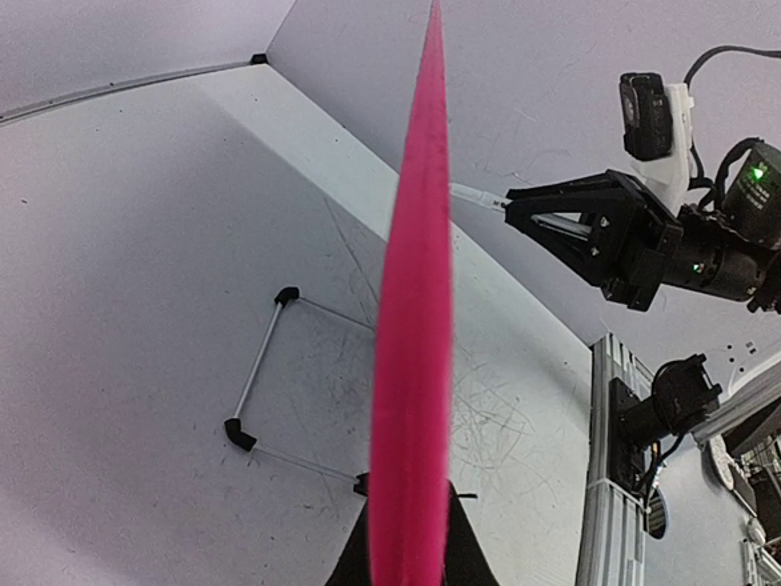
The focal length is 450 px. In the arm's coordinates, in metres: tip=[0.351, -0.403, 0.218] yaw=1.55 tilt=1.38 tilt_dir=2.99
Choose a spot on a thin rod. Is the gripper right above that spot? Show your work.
Thin rod: pixel (259, 358)
Where the gripper would land: (211, 584)
Gap right in the image ≈ -0.006 m (as if seen from straight overhead; perspective puts the point's pixel right of the landing spot)
Gap up in the image ≈ 0.174 m
Image right, in the arm's axes = (cos(yaw), sin(yaw)) = (cos(1.55), sin(1.55)) = (0.021, 1.000)
Image up, in the arm's axes = (-sin(yaw), cos(yaw)) = (-1.000, 0.021)
Move = gap right * image right + gap up * image up = -0.006 * (0.021, 1.000) + 0.174 * (-1.000, 0.021) = (-0.174, -0.002) m
New position = tip + move = (0.351, -0.403) + (-0.174, -0.002) = (0.177, -0.405) m
Distance to move = sqrt((-0.174)^2 + (-0.002)^2) = 0.174 m
Lined up (within 0.02 m)? 0.174 >= 0.02, so no
